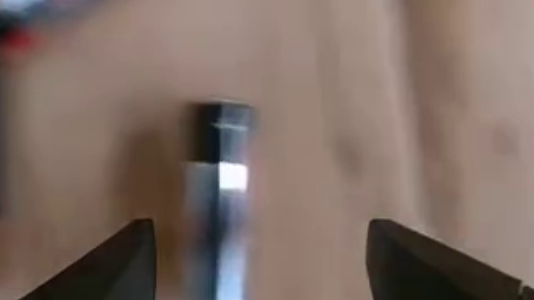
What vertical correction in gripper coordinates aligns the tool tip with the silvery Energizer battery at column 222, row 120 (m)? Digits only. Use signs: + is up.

0.021

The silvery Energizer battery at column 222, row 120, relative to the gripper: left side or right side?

left

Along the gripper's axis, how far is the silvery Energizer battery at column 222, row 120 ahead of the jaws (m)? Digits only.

0.017

